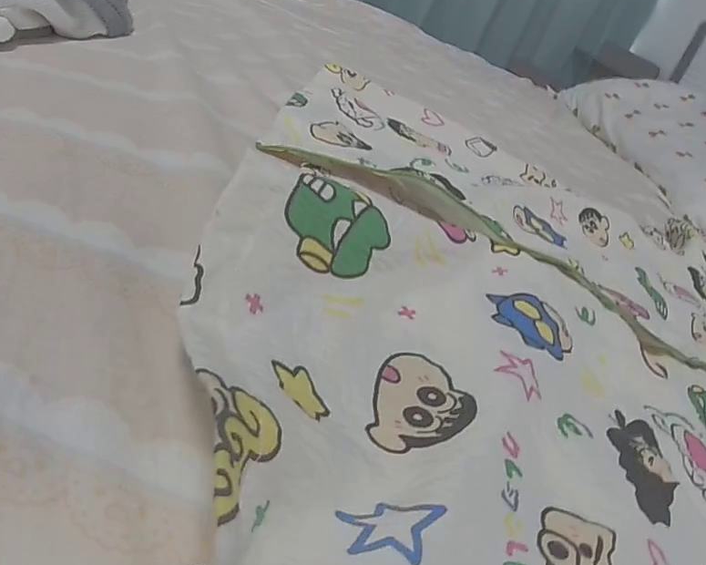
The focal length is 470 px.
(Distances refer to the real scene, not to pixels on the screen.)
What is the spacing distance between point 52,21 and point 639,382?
472mm

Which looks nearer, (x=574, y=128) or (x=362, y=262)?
(x=362, y=262)

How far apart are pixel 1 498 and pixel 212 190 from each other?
16.2 cm

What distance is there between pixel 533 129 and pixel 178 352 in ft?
2.348

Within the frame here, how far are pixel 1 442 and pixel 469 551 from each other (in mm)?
125

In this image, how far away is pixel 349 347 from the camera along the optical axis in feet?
0.507

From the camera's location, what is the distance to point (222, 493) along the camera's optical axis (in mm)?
101

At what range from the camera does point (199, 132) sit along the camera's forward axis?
25.2cm

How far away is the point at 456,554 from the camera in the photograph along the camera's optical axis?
0.365ft

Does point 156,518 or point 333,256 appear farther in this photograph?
point 333,256

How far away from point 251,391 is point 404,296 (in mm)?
91

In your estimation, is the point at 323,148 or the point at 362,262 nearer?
the point at 362,262

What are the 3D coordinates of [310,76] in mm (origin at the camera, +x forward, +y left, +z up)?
(422, 32, 189)

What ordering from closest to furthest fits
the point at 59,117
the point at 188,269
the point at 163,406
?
the point at 163,406 → the point at 188,269 → the point at 59,117

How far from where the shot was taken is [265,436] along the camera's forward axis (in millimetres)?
114

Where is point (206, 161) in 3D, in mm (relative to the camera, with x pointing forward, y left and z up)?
(230, 72, 63)

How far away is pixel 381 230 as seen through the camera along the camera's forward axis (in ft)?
0.635

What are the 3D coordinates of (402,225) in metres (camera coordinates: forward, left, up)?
(0.206, -0.021, 0.024)

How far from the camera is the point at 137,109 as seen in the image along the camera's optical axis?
0.828ft

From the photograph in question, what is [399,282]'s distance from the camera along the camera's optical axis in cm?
19.9

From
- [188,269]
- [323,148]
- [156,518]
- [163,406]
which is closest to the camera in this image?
[156,518]

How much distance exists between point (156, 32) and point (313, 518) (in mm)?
436

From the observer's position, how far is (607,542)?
152 millimetres
